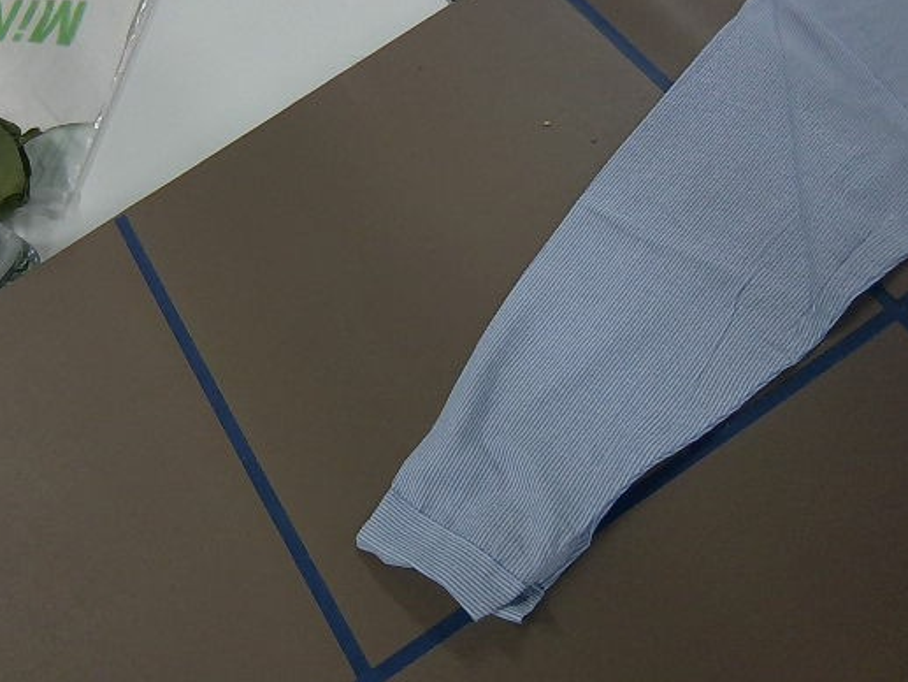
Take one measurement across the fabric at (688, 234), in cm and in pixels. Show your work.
Physical size ≈ 18.9 cm
Opposite edges: (613, 156), (805, 354)
Apparent size = sqrt((805 - 613)^2 + (354 - 156)^2) = 276 px
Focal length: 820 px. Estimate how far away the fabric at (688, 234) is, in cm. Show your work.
Distance = focal length * physical size / apparent size = 820 * 18.9 / 276 = 56.2 cm
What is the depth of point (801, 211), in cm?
55.3
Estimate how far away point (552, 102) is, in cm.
62.3
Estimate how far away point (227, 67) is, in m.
0.827
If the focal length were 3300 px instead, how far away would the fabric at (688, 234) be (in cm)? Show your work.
Distance = focal length * physical size / apparent size = 3300 * 18.9 / 276 = 226.0 cm
